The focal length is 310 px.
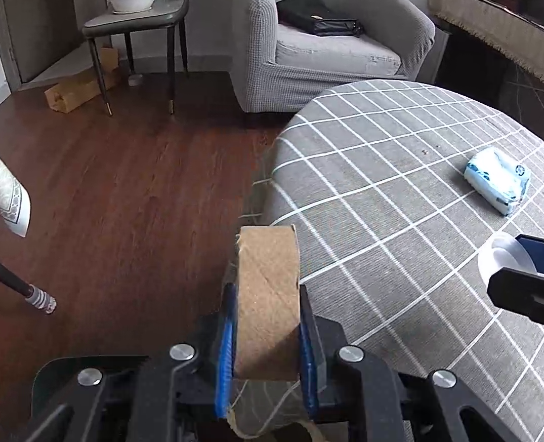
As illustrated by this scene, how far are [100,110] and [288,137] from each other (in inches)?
52.90

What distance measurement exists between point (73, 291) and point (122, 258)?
162 millimetres

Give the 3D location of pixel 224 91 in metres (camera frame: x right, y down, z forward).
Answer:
(-0.220, -0.601, 1.353)

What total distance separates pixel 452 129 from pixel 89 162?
3.632ft

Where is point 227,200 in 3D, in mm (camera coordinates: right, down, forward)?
(-130, -59, 901)

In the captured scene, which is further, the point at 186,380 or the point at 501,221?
the point at 501,221

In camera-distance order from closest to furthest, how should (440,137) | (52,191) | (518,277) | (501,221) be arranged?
(518,277)
(501,221)
(440,137)
(52,191)

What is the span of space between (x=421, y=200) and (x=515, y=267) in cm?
9.4

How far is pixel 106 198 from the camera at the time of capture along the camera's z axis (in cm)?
86.8

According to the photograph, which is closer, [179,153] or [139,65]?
[179,153]

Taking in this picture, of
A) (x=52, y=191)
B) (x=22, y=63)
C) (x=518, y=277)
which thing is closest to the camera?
(x=518, y=277)

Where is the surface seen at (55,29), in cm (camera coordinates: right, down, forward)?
(-166.4, -147.8, 162.0)

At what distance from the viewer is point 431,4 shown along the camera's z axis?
119.5 centimetres

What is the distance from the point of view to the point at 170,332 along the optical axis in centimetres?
63.0

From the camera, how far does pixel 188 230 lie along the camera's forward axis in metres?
0.82

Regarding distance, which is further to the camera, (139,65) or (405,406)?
(139,65)

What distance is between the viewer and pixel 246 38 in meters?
0.84

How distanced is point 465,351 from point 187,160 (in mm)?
998

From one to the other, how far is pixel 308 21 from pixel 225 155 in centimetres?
60.1

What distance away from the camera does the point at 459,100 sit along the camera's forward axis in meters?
0.36

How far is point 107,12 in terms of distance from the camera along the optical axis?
3.233 ft

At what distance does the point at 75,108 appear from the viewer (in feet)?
4.04

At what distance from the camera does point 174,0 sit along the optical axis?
1.07 metres
